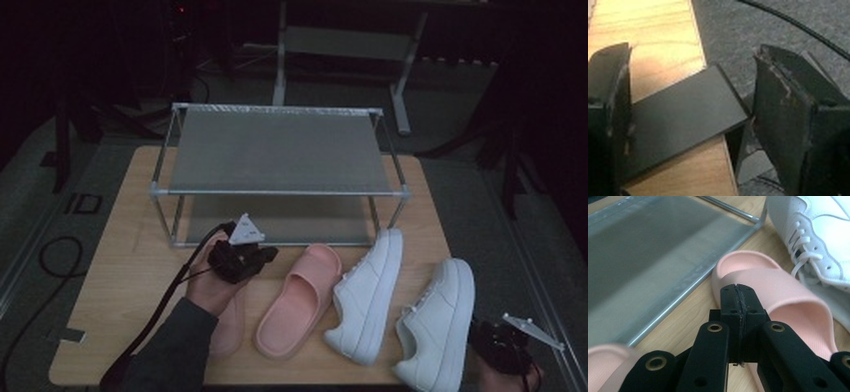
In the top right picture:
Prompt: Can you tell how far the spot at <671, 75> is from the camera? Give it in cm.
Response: Approx. 12.3 cm.

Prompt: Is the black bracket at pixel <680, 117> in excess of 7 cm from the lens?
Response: Yes.

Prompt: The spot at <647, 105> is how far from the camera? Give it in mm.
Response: Approx. 114 mm.

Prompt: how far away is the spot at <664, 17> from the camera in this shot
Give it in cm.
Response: Approx. 13.1 cm.

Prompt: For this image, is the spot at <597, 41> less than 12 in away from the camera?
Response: Yes.

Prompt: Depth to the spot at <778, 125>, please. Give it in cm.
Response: Approx. 8.9 cm.

